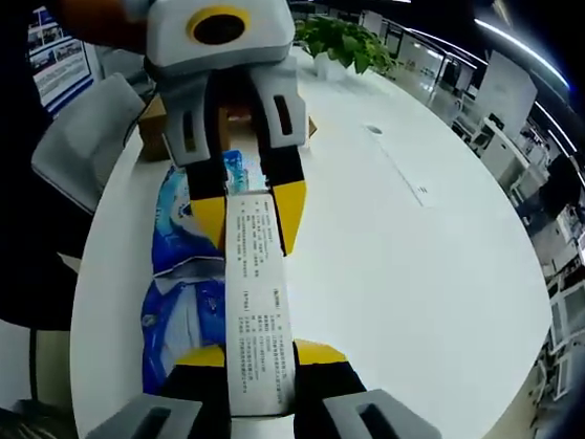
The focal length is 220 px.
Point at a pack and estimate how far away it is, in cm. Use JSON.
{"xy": [181, 292], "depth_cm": 18.0}
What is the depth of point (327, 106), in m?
0.500
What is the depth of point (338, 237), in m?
0.273
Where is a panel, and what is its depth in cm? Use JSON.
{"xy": [258, 303], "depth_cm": 9.5}
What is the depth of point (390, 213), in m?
0.298
